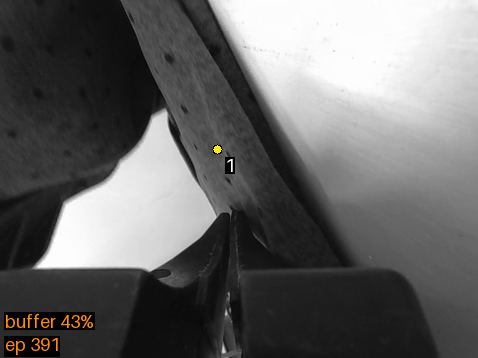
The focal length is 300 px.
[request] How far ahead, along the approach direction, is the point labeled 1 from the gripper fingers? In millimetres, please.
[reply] 15 millimetres
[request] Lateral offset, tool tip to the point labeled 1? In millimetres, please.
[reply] 4 millimetres to the left
